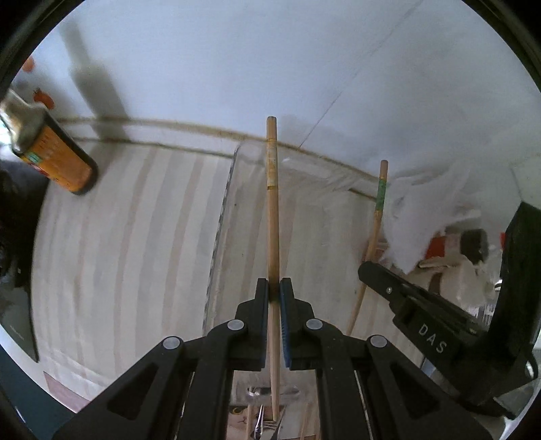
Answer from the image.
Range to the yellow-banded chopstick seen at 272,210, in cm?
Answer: 13.8cm from the camera.
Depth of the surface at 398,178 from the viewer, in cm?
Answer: Roughly 24.7cm from the viewpoint.
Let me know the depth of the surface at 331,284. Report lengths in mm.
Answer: 303mm or so.
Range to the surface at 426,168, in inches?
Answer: Looks like 8.8in.
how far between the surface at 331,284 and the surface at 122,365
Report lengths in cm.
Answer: Approximately 35.0cm.
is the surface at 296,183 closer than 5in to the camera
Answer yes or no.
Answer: No.
